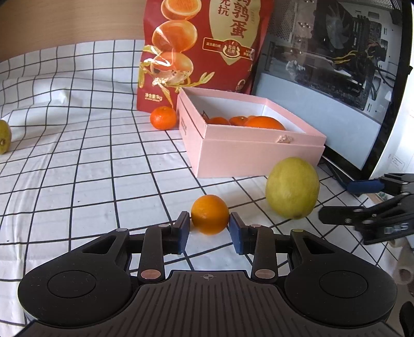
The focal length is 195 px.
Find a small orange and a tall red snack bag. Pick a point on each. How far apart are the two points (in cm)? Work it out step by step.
Small orange: at (210, 214), depth ≈ 14.3 cm
Tall red snack bag: at (204, 52), depth ≈ 32.4 cm
Gap in the image plane ≈ 26.1 cm
Depth gap = 32.4 − 14.3 = 18.1 cm
Straight-line distance = √(gap in the image plane² + depth gap²) = √(26.1² + 18.1²) = 31.8 cm
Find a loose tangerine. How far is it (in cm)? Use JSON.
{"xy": [163, 117], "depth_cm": 30.9}
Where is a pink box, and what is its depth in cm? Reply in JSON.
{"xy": [248, 152], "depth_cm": 22.5}
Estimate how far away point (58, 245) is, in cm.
11.9
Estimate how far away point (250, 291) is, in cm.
5.2
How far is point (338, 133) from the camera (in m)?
0.272
